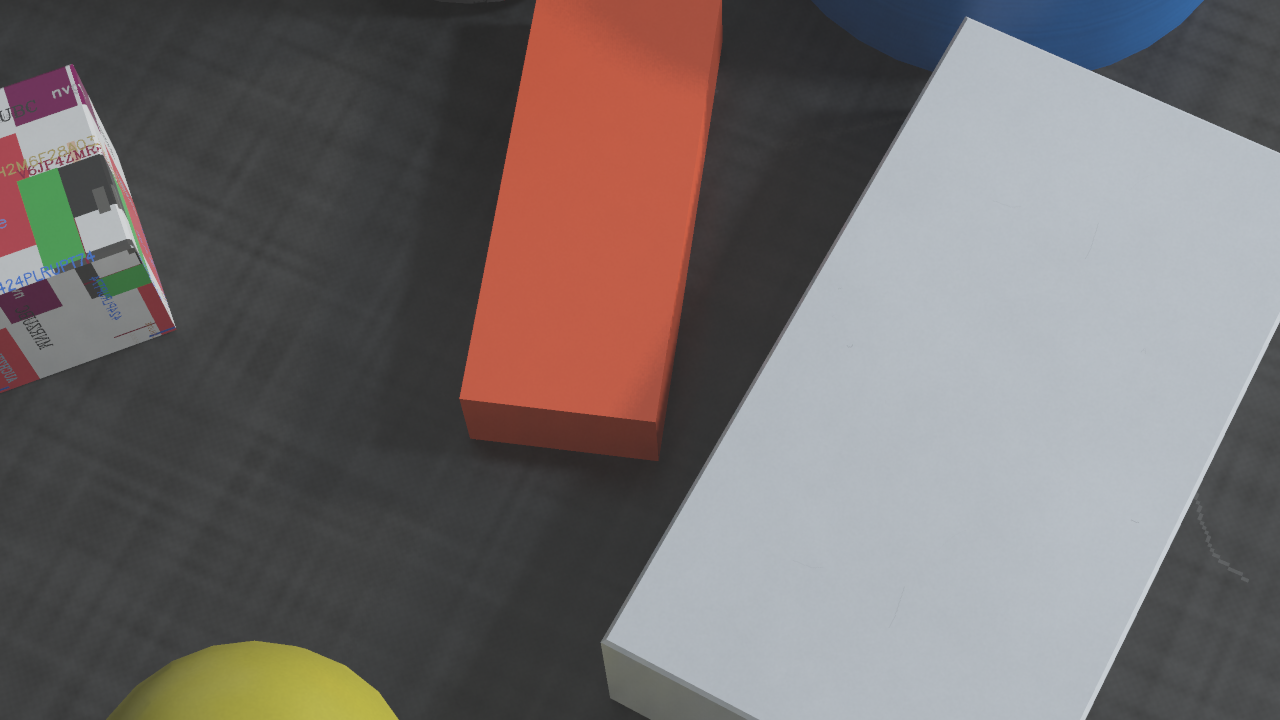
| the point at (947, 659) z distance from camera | 41.3 cm |
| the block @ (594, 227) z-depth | 47.1 cm |
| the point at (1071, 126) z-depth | 45.8 cm |
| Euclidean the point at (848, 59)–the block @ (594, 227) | 7.9 cm |
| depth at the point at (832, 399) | 43.5 cm |
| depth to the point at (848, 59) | 51.0 cm |
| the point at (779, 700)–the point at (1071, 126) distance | 13.2 cm |
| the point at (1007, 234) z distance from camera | 44.8 cm |
